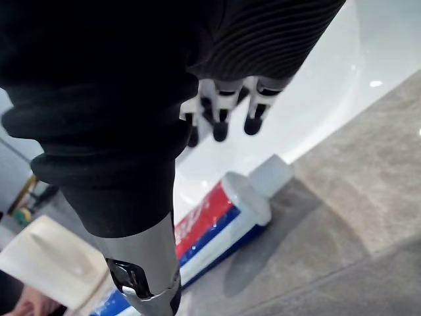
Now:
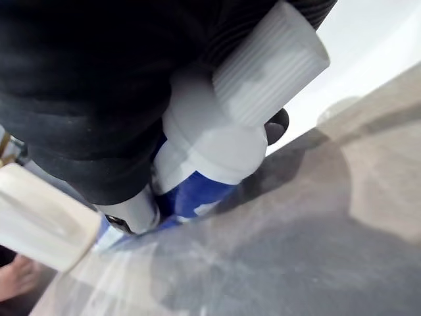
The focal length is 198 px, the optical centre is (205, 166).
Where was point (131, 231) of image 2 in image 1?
on the gripper
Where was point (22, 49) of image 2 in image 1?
on the gripper
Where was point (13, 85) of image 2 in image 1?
on the gripper
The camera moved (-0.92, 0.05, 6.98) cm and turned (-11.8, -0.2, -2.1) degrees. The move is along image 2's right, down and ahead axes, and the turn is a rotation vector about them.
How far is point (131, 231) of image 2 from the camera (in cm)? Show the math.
In image 1: it moves with the camera, so can't triangulate
Depth by eye ~ 9.1 cm
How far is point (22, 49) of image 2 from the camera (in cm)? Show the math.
In image 1: it moves with the camera, so can't triangulate
Depth by eye ~ 3.0 cm
